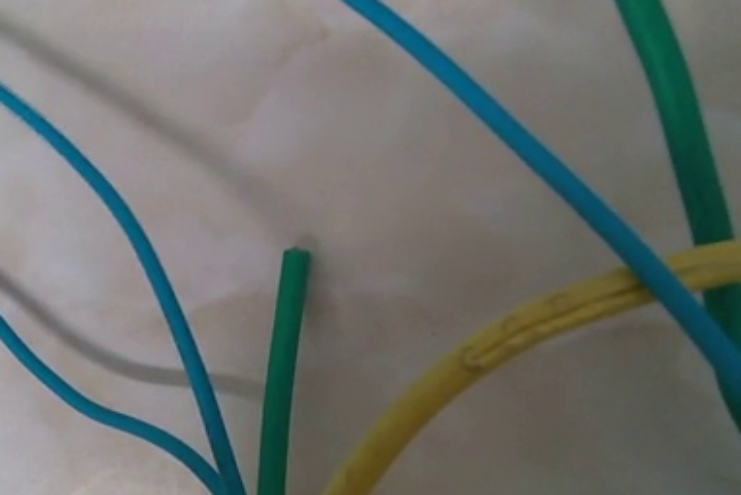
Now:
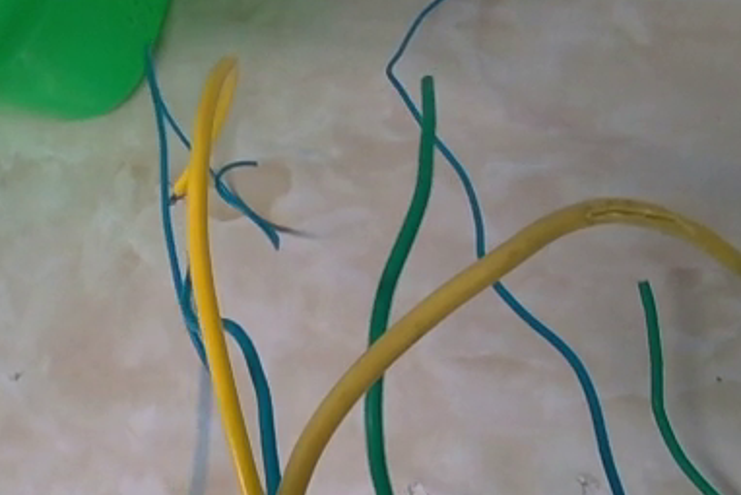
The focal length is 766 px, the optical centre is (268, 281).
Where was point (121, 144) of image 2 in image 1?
out of view
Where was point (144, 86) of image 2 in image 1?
out of view
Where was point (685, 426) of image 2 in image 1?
out of view
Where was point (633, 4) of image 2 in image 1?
out of view
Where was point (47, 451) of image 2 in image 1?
out of view
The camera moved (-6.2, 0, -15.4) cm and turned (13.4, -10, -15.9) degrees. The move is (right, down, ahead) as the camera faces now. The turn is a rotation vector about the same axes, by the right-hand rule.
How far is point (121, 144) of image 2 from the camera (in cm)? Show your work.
In image 1: out of view, so can't triangulate
Depth by eye ≈ 32.8 cm
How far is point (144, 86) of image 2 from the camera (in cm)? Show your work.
In image 1: out of view, so can't triangulate
Depth by eye ≈ 33.0 cm
